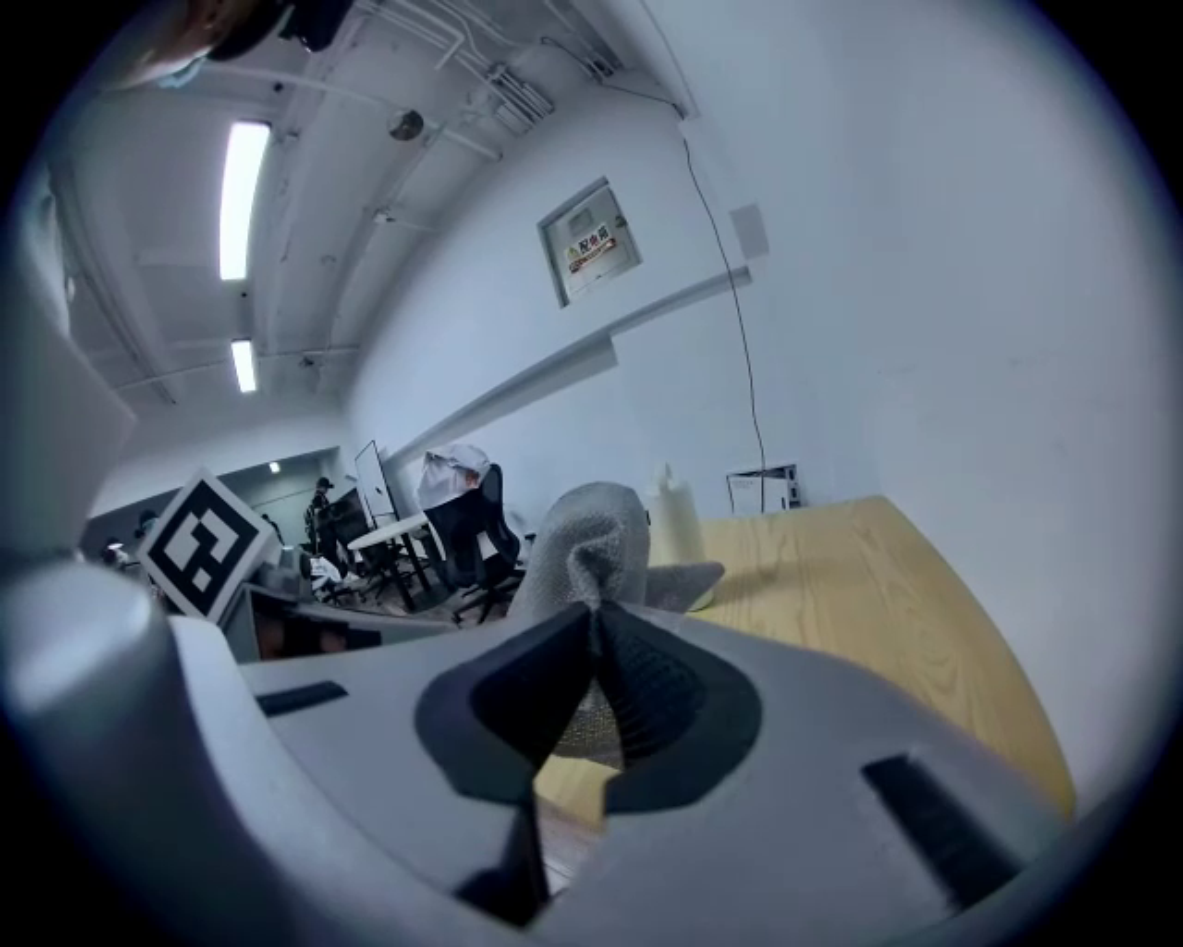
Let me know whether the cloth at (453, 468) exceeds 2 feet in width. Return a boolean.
false
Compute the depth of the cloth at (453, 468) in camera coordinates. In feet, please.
approximately 4.5 feet
